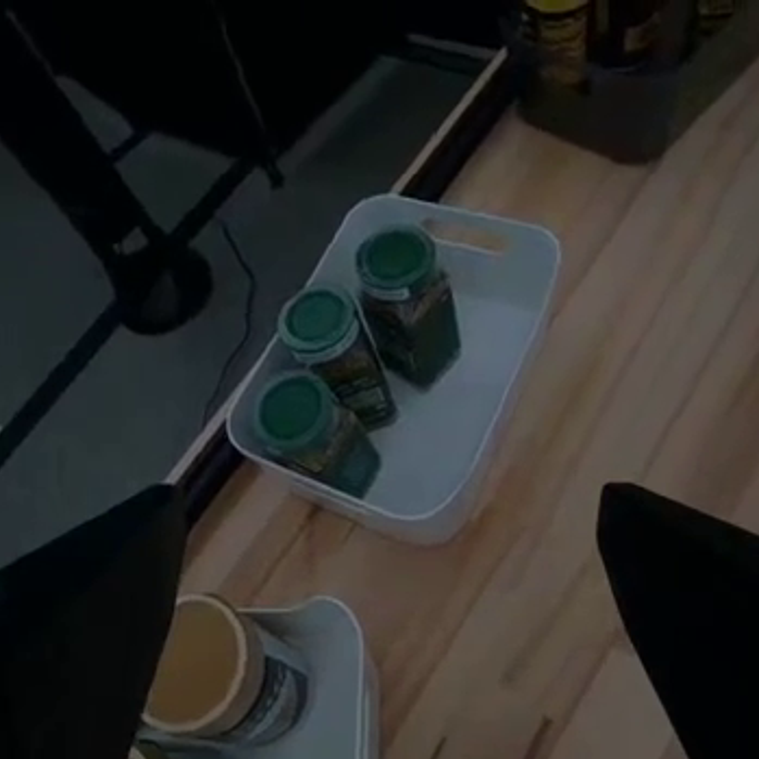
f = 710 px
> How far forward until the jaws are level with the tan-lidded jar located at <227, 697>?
Roughly 13.6 cm ahead of the tips.
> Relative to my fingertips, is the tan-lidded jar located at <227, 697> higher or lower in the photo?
The tan-lidded jar located at <227, 697> is lower in the photo.
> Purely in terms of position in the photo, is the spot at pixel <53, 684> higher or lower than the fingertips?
The spot at pixel <53, 684> is lower in the photo.
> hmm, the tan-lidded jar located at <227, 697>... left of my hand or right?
Left!
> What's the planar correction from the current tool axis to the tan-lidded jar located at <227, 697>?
Move the gripper 5.6 cm to the left and 16.2 cm down.
